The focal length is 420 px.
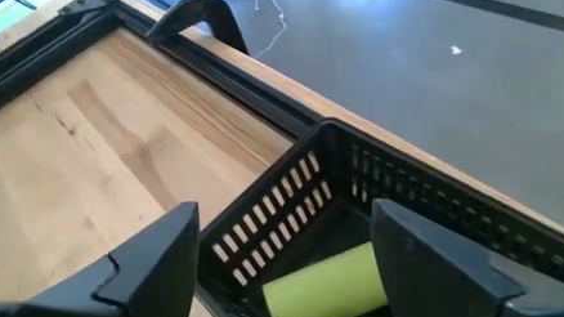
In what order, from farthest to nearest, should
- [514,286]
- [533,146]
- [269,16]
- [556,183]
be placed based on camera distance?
[269,16] > [533,146] > [556,183] > [514,286]

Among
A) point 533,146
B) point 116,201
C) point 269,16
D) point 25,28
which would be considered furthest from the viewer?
point 269,16

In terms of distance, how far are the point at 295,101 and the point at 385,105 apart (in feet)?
4.247

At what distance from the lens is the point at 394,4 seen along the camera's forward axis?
1.886 meters

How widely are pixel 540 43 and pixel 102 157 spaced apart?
1671 mm

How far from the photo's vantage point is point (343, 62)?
1.723 meters

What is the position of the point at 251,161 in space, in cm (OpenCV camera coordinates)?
(-2.2, 0.2, 29.5)

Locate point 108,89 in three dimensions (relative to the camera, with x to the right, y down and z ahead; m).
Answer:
(-0.168, -0.067, 0.393)

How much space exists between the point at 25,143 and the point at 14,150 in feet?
0.035

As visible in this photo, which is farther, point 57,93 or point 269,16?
point 269,16

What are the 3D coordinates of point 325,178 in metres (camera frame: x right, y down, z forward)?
(0.024, 0.011, 0.242)

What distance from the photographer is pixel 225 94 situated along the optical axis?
0.348m

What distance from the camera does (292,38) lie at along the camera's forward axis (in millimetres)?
1900

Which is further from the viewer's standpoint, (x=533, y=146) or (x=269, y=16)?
(x=269, y=16)

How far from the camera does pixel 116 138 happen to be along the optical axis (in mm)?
345

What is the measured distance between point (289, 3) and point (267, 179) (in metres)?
2.036

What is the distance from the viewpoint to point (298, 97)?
11.83 inches

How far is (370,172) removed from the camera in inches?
8.93

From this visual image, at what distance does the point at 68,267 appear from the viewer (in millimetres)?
273

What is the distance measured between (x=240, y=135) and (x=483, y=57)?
4.962ft

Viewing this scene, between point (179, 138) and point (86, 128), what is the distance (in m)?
0.101

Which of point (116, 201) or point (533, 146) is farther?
point (533, 146)

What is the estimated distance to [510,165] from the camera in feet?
4.206
